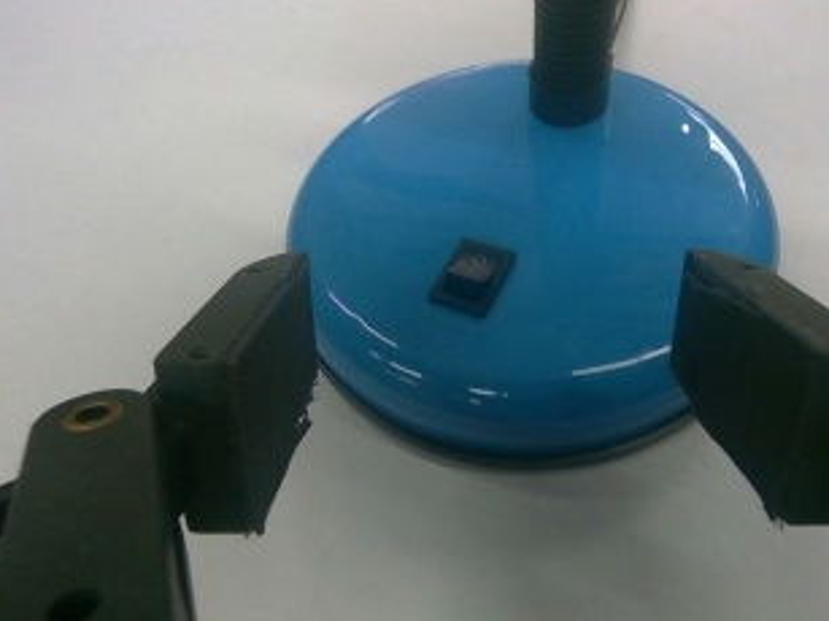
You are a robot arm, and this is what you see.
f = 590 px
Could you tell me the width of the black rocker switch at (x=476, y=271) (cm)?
About 1.5 cm.
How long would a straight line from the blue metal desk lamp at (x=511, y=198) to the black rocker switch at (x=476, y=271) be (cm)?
3.0 cm or so.
